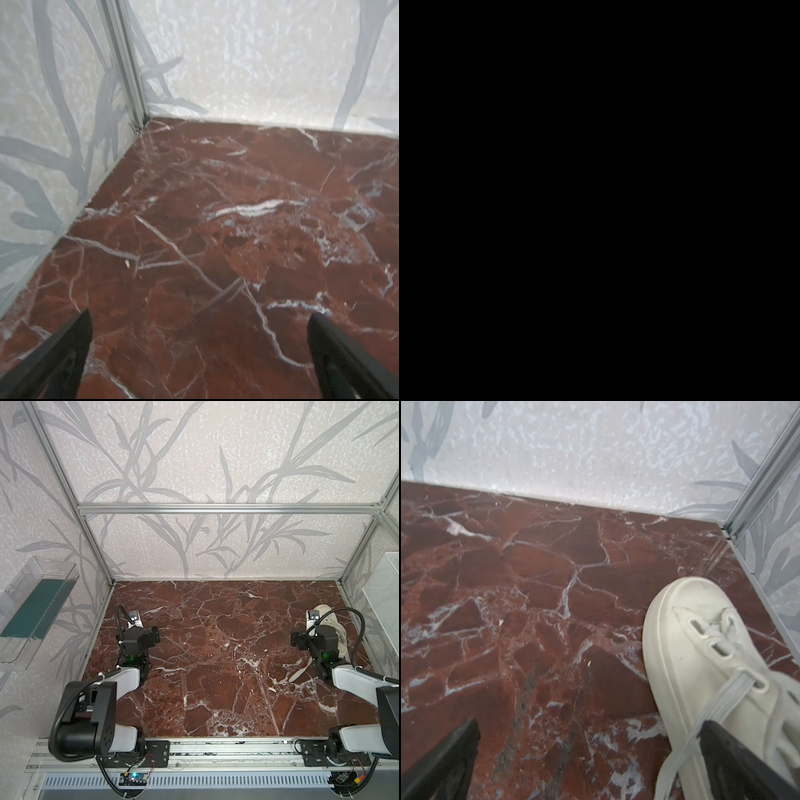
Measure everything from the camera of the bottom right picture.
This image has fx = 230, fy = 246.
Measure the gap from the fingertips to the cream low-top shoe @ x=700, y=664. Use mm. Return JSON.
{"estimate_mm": 133}
